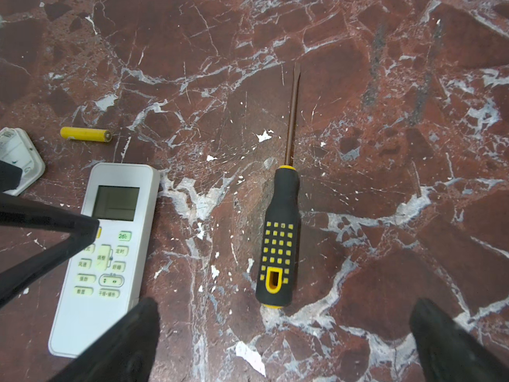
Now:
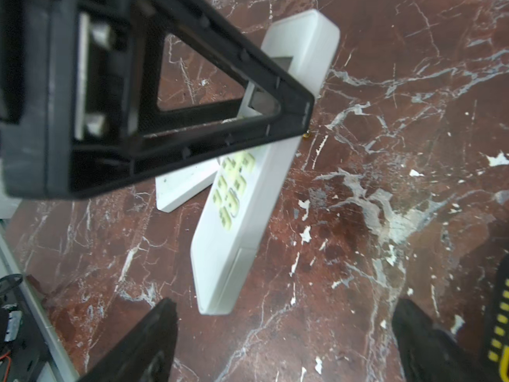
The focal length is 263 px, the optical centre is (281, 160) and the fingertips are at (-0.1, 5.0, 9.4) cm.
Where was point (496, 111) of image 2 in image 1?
[259, 100]
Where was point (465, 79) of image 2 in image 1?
[238, 75]
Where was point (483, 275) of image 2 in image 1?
[262, 223]
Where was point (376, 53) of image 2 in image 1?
[166, 51]
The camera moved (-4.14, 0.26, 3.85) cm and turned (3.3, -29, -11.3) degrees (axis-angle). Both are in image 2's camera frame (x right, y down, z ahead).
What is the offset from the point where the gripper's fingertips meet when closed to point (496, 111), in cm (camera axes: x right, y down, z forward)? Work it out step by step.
Same point in image 1: (259, 100)
Lens distortion: small
With the camera's turn undone = (259, 100) rotated by (-3.3, 29, 11.3) degrees = (410, 121)
Shift in x = 410 - 496 = -86 px
Pixels from centre = 410 - 281 = 129 px
Depth = (focal length * move right - pixels from centre * move ahead) / shift = (263 * (-4.14) - 129 * 3.85) / (-86) = (-1088.82 - 496.65) / (-86) = -1585.47 / (-86) = 18.4 cm
Right of the camera: about 15.0 cm
Down from the camera: about -3.2 cm
Offset = (right, down, depth) - fingertips = (15.0, -3.2, 18.4) - (-0.1, 5.0, 9.4) = (15.1, -8.2, 9.0) cm
Between the fingers? no
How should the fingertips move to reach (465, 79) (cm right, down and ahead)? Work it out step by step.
Same point in image 1: (238, 75)
Lens distortion: small
With the camera's turn undone = (238, 75) rotated by (-3.3, 29, 11.3) degrees = (391, 94)
Shift in x = 391 - 465 = -74 px
Pixels from centre = 391 - 281 = 110 px
Depth = (focal length * move right - pixels from centre * move ahead) / shift = (263 * (-4.14) - 110 * 3.85) / (-74) = (-1088.82 - 423.5) / (-74) = -1512.32 / (-74) = 20.4 cm
Right of the camera: about 14.3 cm
Down from the camera: about -5.9 cm
Offset = (right, down, depth) - fingertips = (14.3, -5.9, 20.4) - (-0.1, 5.0, 9.4) = (14.4, -10.9, 11.0) cm
Between the fingers? no
